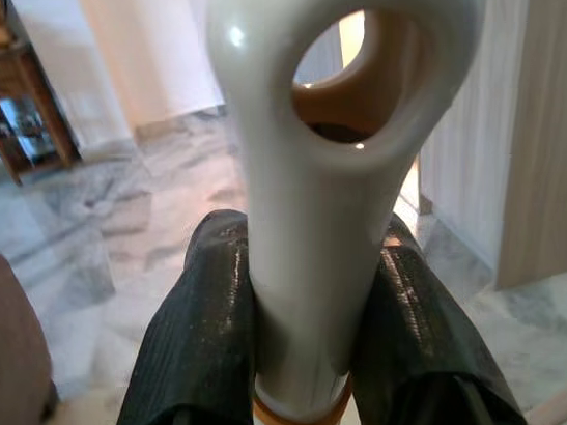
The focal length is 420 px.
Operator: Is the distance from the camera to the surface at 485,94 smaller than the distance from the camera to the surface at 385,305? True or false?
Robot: false
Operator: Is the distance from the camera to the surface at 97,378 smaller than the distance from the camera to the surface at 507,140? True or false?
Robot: false
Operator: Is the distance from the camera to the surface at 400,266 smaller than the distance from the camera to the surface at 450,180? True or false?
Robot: true
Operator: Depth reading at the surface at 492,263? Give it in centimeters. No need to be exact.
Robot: The depth is 103cm.
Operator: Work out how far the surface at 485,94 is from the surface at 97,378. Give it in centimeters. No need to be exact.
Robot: Around 112cm.
